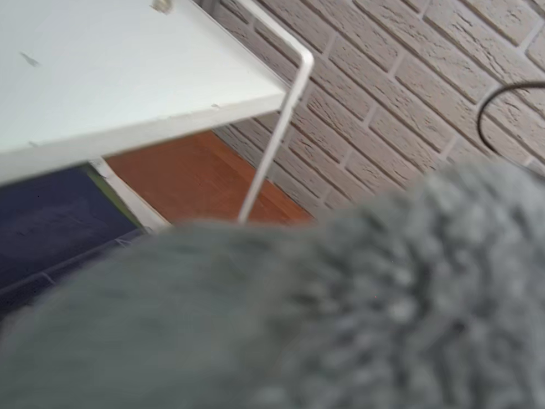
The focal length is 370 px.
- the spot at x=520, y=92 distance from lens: 52 centimeters
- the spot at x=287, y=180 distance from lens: 78 centimeters
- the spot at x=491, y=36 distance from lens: 51 centimeters
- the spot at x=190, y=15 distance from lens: 25 centimeters
